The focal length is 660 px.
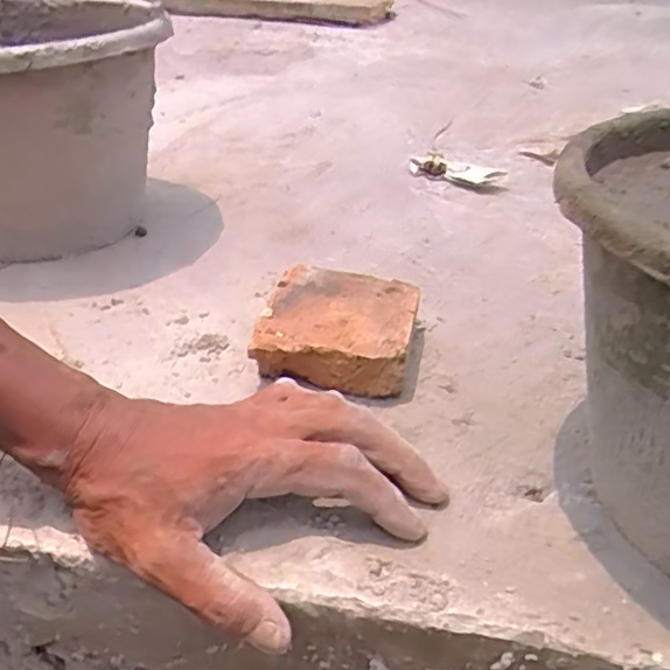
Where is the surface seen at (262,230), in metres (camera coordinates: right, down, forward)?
(-0.067, -0.096, 0.607)

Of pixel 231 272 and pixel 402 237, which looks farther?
pixel 402 237

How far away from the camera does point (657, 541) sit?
1.003 ft

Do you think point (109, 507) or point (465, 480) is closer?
point (109, 507)

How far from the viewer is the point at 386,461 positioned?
33.0 centimetres

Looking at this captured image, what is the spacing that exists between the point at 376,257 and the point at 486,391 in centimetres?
18.7

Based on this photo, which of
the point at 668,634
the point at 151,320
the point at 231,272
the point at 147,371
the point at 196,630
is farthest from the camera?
the point at 231,272

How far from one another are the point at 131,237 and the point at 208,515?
0.350 m

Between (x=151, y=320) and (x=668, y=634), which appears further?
(x=151, y=320)

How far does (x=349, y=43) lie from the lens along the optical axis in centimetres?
132.3

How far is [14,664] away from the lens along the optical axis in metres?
0.399

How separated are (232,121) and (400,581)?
696 millimetres

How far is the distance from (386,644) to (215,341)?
0.231 metres

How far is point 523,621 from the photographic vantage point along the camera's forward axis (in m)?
0.288

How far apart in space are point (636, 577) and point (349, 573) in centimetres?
13.6

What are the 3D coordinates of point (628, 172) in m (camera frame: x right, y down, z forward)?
(0.144, -0.080, 0.322)

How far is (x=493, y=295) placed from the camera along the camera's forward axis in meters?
0.510

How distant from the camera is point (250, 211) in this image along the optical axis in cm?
63.8

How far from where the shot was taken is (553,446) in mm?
383

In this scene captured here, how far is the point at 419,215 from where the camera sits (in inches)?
25.15

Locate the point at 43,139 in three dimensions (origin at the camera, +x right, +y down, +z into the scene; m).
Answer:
(-0.214, -0.143, 0.483)

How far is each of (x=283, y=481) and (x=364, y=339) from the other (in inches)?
4.89

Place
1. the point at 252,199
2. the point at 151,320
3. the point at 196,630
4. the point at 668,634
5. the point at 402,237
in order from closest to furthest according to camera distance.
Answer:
the point at 668,634 → the point at 196,630 → the point at 151,320 → the point at 402,237 → the point at 252,199
